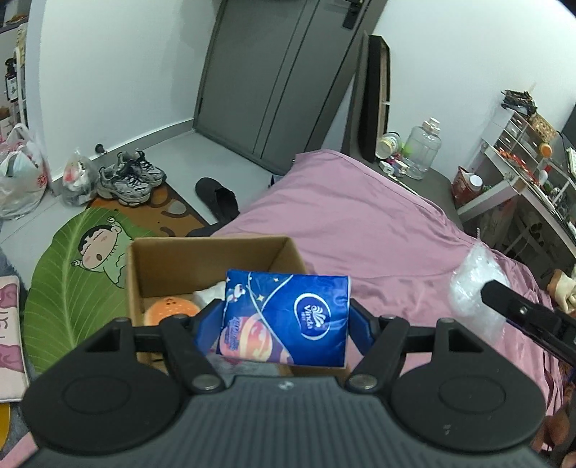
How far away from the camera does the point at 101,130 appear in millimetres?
908

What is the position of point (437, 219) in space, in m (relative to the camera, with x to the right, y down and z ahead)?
(0.367, -0.051, 0.571)

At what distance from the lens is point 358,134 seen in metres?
0.790

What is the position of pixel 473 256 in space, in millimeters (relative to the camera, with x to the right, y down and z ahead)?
(144, 12, 168)

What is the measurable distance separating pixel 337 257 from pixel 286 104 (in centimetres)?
103.2

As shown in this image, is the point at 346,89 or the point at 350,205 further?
the point at 346,89

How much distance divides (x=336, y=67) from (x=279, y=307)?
118.0 centimetres

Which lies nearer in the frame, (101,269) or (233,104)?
(101,269)

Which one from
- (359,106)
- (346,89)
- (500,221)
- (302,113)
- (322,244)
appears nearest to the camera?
(322,244)

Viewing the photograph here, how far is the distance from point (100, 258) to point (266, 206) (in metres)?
0.672

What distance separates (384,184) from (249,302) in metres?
0.580

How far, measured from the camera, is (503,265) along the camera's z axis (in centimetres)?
54.0

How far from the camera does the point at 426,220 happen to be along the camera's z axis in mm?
566

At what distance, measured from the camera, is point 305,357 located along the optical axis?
0.116 m

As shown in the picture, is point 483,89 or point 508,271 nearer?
point 508,271

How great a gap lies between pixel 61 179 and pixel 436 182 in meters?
1.520

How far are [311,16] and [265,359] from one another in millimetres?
1291

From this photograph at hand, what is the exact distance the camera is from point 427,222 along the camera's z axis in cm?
56.2

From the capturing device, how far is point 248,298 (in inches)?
5.06

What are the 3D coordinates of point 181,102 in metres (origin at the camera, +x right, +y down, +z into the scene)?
(-0.576, -0.765, 1.268)

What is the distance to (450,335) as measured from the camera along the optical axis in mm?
80

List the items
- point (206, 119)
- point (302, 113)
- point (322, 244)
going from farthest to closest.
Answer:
point (206, 119) > point (302, 113) > point (322, 244)

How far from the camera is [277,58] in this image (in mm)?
1059
